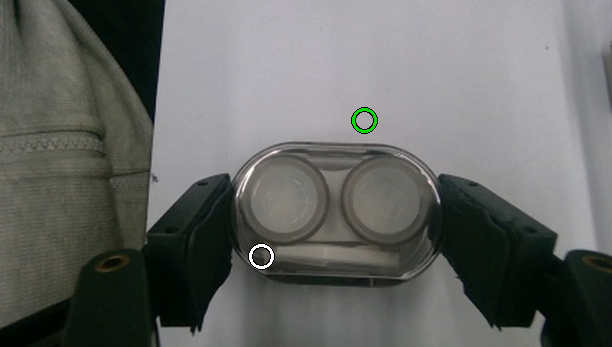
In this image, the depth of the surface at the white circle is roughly 8cm.
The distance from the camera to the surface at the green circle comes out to 12cm.
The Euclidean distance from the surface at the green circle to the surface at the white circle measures 6cm.
